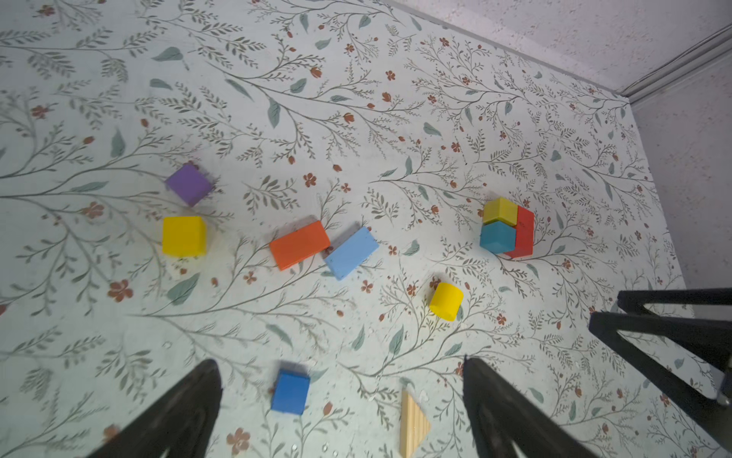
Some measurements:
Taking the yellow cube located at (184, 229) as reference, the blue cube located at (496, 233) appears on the right side in the photo.
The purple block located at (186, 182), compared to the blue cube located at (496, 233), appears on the left side in the image.
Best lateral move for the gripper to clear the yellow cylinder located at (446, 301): left.
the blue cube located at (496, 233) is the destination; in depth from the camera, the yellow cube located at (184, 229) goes farther
